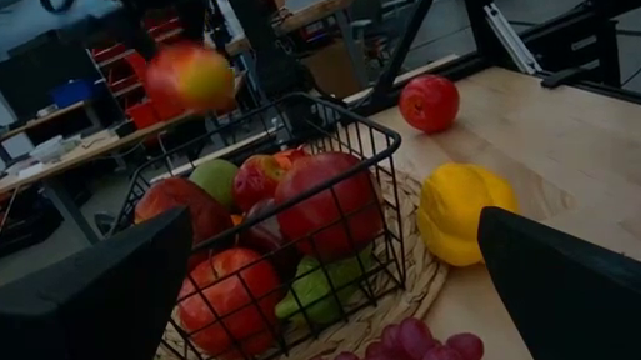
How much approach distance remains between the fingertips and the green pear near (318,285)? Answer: 16.0 cm.
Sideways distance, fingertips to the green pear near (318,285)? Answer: 0.3 cm to the left.
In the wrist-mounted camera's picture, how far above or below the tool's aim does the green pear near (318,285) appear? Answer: 14.1 cm down.
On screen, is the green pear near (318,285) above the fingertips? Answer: No.
